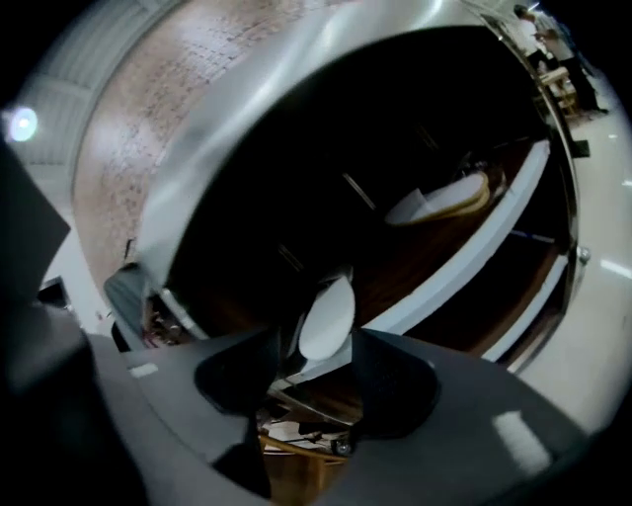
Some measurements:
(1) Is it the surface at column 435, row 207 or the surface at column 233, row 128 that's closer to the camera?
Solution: The surface at column 233, row 128
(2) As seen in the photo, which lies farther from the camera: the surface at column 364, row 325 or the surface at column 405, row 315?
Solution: The surface at column 364, row 325
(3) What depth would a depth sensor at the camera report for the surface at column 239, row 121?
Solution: 86 millimetres
